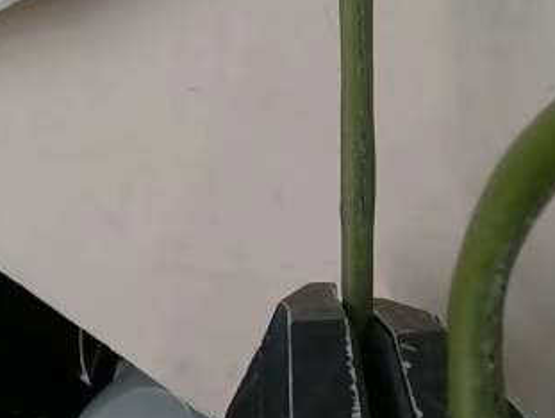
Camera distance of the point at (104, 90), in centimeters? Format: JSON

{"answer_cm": 18.6}

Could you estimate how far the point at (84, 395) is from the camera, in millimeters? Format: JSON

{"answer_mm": 345}

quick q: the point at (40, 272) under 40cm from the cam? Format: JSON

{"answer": true}

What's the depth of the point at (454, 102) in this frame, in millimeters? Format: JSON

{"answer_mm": 139}

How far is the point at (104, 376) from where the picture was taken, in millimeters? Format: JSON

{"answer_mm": 354}

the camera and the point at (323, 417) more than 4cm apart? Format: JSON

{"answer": true}

